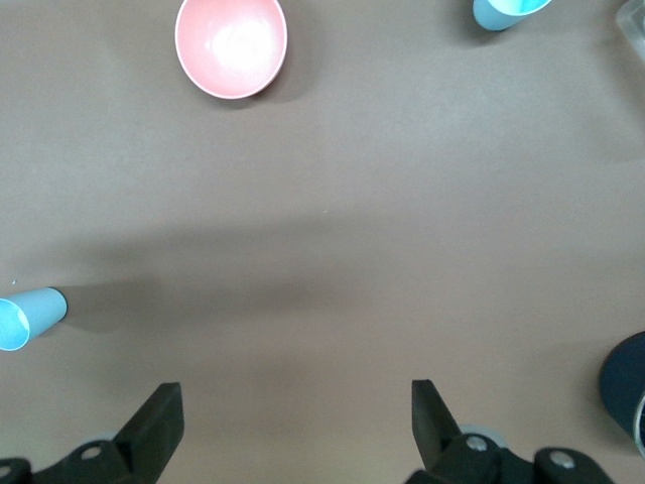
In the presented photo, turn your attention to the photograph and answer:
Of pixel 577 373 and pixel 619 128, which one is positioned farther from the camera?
pixel 577 373

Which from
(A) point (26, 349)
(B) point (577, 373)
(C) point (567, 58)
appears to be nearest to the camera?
(C) point (567, 58)

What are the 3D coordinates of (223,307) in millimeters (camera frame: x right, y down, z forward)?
(-151, 94, 580)

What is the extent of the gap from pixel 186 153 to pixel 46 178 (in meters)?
0.226

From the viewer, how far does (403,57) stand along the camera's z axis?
47.8cm

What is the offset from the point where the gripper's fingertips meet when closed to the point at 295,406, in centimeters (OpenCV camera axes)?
(-3.4, 19.2, 43.6)

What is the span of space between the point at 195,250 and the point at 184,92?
218mm

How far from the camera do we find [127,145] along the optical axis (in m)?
0.546

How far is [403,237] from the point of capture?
0.524m

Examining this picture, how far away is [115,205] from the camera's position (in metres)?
0.568

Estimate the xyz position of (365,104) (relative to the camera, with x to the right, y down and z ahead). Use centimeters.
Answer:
(5.1, -17.7, 49.5)

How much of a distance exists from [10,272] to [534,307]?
2.588ft

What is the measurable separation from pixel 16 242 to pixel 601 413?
2.961ft

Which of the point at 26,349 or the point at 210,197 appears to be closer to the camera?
the point at 210,197

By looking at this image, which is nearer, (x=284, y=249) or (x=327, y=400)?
(x=284, y=249)

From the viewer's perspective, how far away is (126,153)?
549 mm

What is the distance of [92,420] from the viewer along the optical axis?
657mm

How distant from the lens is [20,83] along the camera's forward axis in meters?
0.547

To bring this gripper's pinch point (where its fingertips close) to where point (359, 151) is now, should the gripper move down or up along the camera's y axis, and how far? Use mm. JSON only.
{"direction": "up", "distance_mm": 179}

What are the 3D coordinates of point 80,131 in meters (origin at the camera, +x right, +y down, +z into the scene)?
(-0.349, -0.160, 0.551)

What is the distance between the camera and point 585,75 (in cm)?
45.7

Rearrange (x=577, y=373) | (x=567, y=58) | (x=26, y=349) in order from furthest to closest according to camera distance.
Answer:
(x=26, y=349) → (x=577, y=373) → (x=567, y=58)

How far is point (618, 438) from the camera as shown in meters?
0.545

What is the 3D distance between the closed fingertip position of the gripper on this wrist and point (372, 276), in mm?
385

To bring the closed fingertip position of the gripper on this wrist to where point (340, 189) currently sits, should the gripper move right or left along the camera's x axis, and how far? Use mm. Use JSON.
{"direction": "right", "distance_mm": 31}

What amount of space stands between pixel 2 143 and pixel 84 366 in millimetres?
364

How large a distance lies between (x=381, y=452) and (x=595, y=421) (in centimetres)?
30.7
